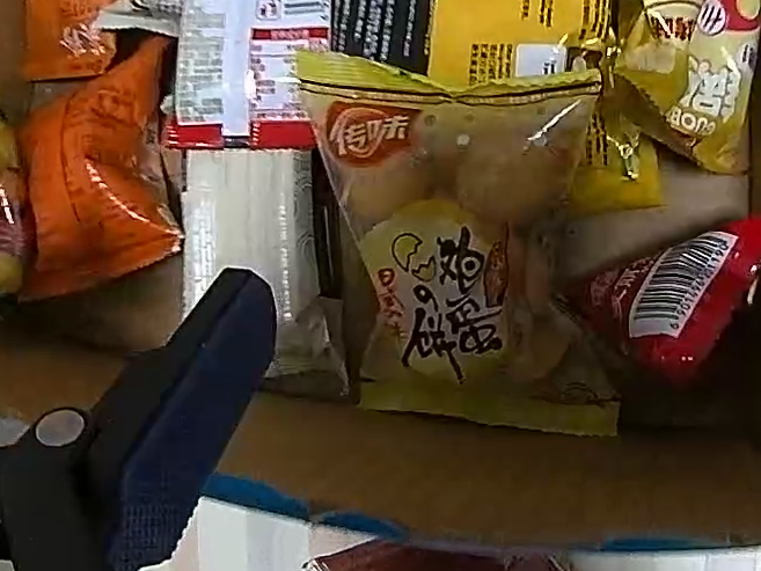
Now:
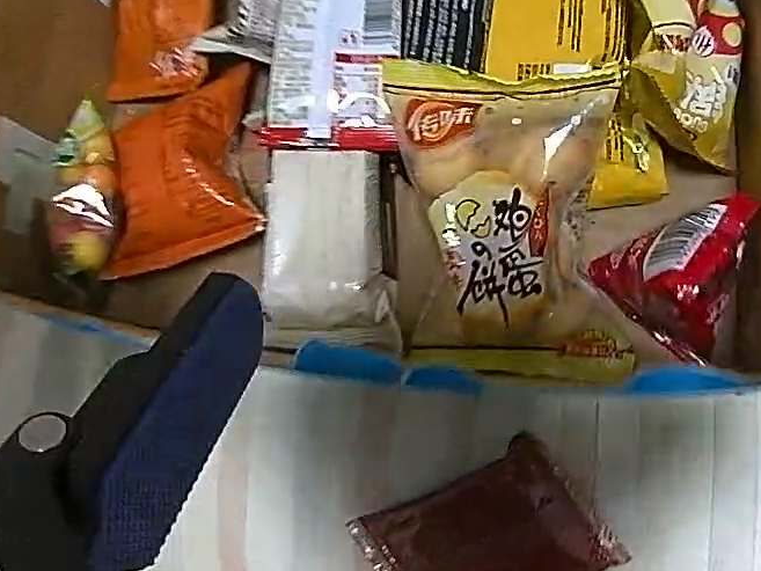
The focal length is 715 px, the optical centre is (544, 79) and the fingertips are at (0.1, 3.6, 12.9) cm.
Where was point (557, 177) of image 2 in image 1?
[518, 211]
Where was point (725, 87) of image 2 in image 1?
[739, 74]
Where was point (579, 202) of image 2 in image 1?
[552, 220]
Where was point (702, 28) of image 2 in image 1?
out of view
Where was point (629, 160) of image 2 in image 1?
[614, 164]
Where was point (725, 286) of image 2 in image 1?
[731, 344]
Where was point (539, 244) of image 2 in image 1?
[497, 291]
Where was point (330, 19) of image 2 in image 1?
out of view
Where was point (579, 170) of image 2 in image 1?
[548, 193]
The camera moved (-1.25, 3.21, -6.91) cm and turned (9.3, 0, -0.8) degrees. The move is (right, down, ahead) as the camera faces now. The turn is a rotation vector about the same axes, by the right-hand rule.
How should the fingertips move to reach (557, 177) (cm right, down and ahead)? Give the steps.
Same point in image 1: (518, 211)
Lens distortion: small
With the camera's turn undone = (518, 211) rotated by (-9.3, 0, 0.8) degrees = (514, 335)
Shift in y = 335 - 177 = 158 px
Pixels from centre = 335 - 79 = 256 px
Depth = (focal length · move down - pixels from centre · move ahead) / shift = (715 · 3.21 - 256 · (-6.91)) / 158 = (2295.15 - (-1768.96)) / 158 = 4064.11 / 158 = 25.7 cm
Right of the camera = (x - centre x) · depth / focal length = (557 - 544) · 25.7 / 715 = 0.5 cm
Down from the camera = (y - centre y) · depth / focal length = (177 - 79) · 25.7 / 715 = 3.5 cm
Offset = (right, down, depth) - fingertips = (0.5, 3.5, 25.7) - (0.1, 3.6, 12.9) = (0.4, -0.1, 12.8) cm
Between the fingers? no
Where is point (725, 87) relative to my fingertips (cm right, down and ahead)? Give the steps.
Same point in image 1: (739, 74)
Lens distortion: small
With the camera's turn undone = (739, 74) rotated by (-9.3, 0, 0.8) degrees = (741, 194)
Shift in y = 194 - 87 = 107 px
Pixels from centre = 194 - 79 = 115 px
Depth = (focal length · move down - pixels from centre · move ahead) / shift = (715 · 3.21 - 115 · (-6.91)) / 107 = (2295.15 - (-794.65)) / 107 = 3089.8 / 107 = 28.9 cm
Right of the camera ≈ 7.5 cm
Down from the camera ≈ 0.3 cm
Offset = (right, down, depth) - fingertips = (7.5, 0.3, 28.9) - (0.1, 3.6, 12.9) = (7.4, -3.3, 16.0) cm
Between the fingers? no
